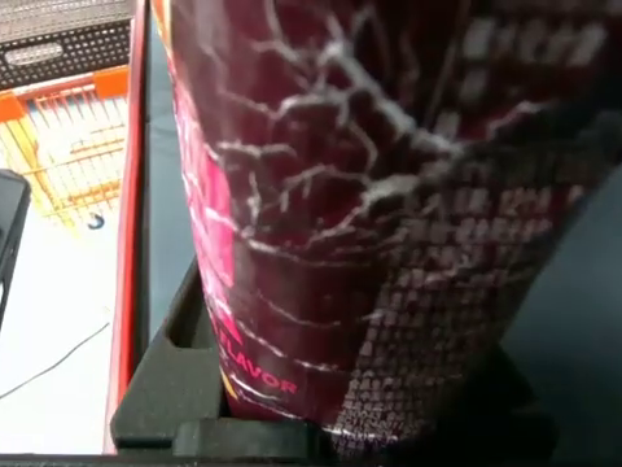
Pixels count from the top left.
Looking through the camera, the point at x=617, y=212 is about 0.24 metres away.
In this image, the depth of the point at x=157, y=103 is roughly 0.32 metres.
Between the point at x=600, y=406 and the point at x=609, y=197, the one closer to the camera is the point at x=600, y=406.
